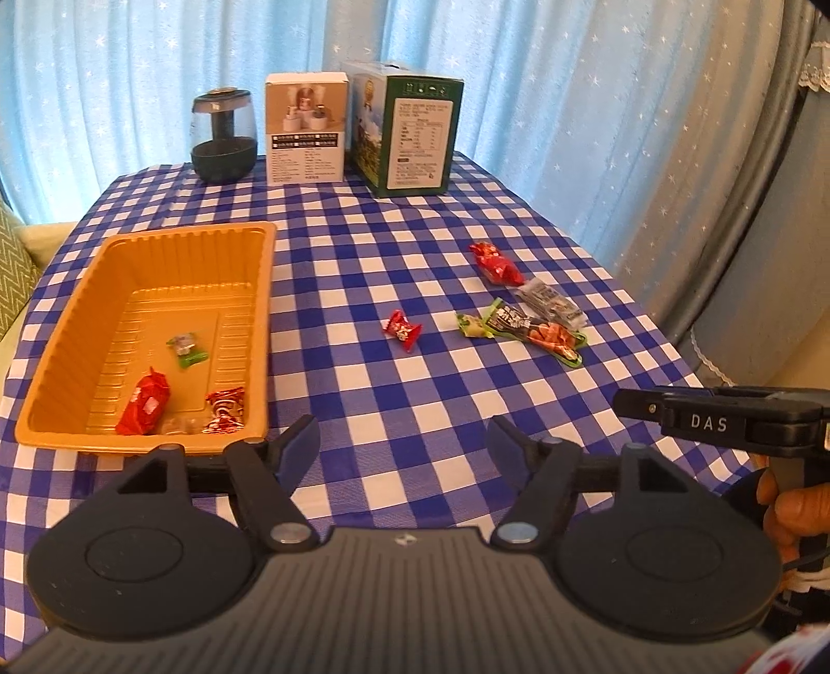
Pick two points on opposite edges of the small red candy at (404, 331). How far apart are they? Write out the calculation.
Real size ≈ 3.5 cm
Endpoints: (388, 319), (417, 340)
Size in pixels = sqrt((417 - 388)^2 + (340 - 319)^2) = 36 px
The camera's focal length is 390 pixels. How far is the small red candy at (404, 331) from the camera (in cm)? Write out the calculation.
Distance from the camera = focal length * real size / size in pixels = 390 * 3.5 / 36 = 37.9 cm
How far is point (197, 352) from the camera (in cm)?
32.9
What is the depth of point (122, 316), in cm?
34.9
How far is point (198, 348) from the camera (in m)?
0.339
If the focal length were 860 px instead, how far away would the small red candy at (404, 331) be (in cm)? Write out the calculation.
Distance from the camera = focal length * real size / size in pixels = 860 * 3.5 / 36 = 83.6 cm
